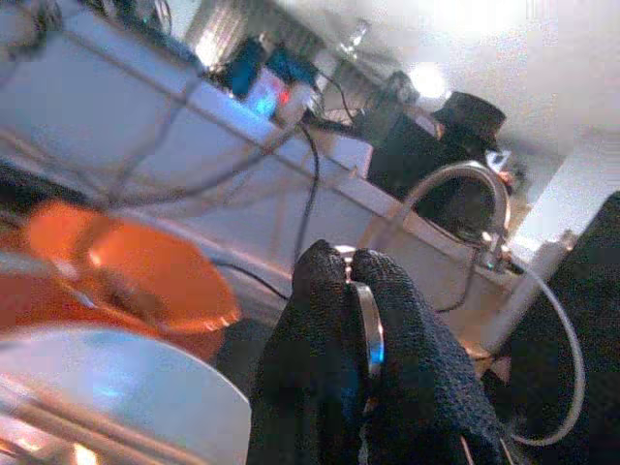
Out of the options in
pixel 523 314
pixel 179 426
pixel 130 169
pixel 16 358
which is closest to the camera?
pixel 16 358

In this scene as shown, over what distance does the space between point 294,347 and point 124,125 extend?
48.5 cm

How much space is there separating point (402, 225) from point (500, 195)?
0.650 ft

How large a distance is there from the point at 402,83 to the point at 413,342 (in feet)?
2.423

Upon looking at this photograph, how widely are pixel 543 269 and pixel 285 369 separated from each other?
738mm

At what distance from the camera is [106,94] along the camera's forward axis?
450mm

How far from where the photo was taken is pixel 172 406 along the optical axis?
23.0 centimetres

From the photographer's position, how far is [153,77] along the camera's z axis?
454mm

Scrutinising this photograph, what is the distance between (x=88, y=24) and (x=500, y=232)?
1.666 feet

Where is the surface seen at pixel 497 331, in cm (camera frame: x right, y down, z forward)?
(33.2, 17.4, 70.4)

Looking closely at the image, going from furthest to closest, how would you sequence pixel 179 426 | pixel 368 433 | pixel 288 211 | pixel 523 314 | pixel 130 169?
1. pixel 523 314
2. pixel 288 211
3. pixel 130 169
4. pixel 179 426
5. pixel 368 433

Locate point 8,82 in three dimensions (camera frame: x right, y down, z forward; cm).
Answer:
(-32.8, -16.5, 41.8)

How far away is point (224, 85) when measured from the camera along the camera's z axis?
543 mm

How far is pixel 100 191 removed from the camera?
481mm

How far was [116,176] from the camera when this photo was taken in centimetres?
48.3

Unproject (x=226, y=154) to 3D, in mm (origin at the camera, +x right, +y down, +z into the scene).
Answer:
(-114, -106, 514)

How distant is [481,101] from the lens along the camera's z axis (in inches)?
29.05

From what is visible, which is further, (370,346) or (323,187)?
(323,187)

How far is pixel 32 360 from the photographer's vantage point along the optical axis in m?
0.193

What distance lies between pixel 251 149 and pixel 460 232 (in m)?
0.408

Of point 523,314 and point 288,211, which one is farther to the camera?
point 523,314

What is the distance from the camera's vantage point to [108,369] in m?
0.219

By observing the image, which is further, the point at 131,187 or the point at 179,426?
the point at 131,187
